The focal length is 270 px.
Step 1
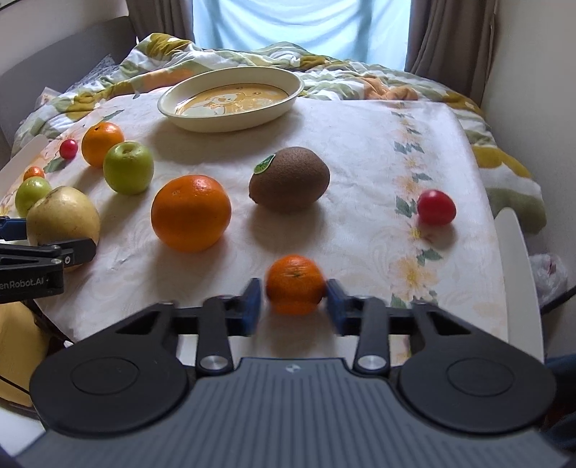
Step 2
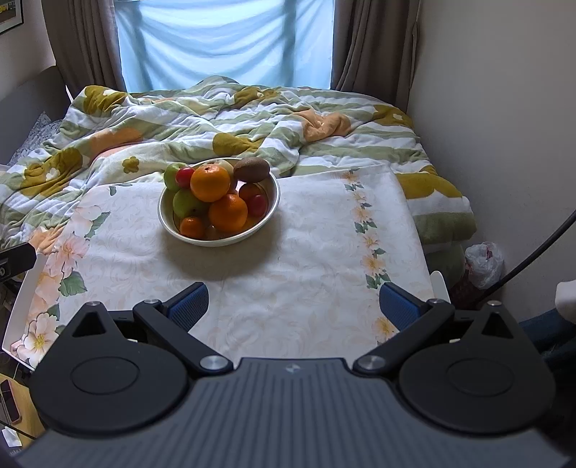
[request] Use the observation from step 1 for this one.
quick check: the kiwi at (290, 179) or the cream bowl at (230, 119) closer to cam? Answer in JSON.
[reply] {"value": "kiwi"}
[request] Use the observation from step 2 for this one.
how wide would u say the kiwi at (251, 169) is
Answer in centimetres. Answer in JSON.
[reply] {"value_cm": 4.0}
